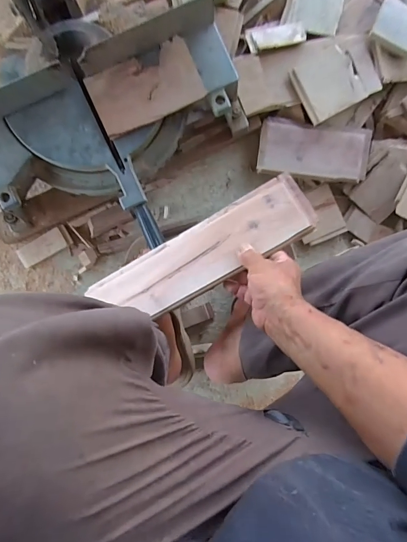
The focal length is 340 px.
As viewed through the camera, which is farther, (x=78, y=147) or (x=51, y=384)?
(x=78, y=147)

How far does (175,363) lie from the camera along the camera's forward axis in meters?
0.582

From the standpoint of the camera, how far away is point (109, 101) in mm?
516

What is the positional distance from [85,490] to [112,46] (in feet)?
1.755

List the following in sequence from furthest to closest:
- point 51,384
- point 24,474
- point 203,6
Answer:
point 203,6 > point 51,384 > point 24,474

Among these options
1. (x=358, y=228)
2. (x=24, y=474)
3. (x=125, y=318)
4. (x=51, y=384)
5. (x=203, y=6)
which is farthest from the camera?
(x=358, y=228)

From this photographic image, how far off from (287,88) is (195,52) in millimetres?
172

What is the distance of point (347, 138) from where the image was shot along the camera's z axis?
593mm

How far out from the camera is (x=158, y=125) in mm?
546

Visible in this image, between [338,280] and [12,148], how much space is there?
1.716 ft

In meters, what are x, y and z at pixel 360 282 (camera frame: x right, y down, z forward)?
(0.196, 0.014, 0.427)

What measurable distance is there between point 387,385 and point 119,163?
45.9 centimetres

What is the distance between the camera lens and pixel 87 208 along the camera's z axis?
629 mm

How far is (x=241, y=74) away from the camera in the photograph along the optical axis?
0.588 meters

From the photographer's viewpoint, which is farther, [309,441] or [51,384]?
[309,441]

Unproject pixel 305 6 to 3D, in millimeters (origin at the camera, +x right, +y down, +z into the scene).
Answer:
(178, -462, 597)

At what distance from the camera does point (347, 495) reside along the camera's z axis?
0.262 metres

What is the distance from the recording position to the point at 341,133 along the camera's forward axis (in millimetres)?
593

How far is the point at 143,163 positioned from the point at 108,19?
0.702ft

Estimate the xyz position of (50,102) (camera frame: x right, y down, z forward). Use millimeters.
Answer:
(-231, -255, 518)

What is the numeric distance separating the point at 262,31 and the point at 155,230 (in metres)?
0.387

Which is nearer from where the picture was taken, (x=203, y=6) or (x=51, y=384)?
(x=51, y=384)

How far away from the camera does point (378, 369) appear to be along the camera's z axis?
31.2 centimetres
